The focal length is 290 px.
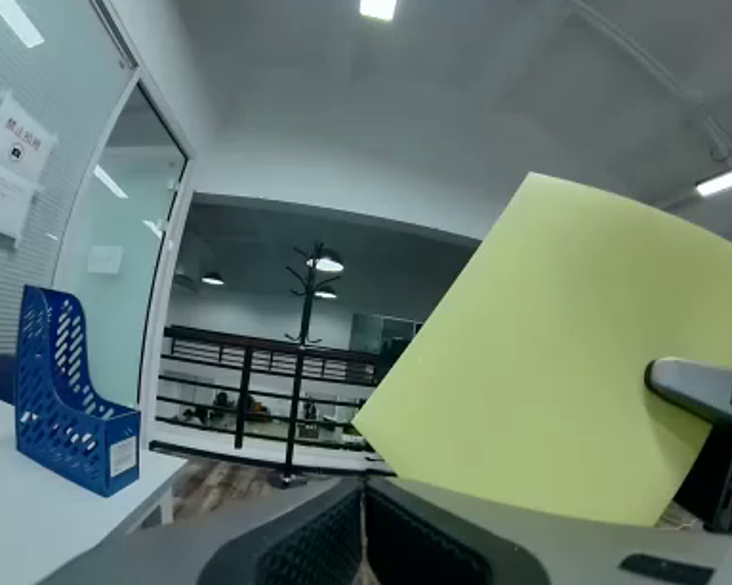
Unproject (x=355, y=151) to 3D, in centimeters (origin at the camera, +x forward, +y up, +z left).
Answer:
(256.3, 129.3, 9.2)

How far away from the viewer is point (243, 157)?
2414 millimetres

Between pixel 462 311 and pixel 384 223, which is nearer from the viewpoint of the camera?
pixel 462 311

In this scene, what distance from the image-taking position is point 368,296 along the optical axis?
4.98m

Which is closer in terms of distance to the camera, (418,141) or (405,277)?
(418,141)

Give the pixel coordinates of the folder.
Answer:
[574, 361]

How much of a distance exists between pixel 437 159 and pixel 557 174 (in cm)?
149.5

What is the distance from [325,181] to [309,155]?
325mm

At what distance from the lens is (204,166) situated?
233.0cm

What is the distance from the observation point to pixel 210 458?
75.52 inches

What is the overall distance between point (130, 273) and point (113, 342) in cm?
50.2

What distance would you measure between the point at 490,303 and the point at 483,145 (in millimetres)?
3145

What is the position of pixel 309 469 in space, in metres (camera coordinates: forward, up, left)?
(1.975, -1.390, 0.448)

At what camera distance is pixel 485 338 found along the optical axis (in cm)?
27.3

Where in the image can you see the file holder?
(67,389)

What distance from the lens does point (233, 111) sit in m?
2.52

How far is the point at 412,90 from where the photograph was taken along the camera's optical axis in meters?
2.80

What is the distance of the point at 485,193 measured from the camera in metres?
2.66

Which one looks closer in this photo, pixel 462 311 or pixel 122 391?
pixel 462 311
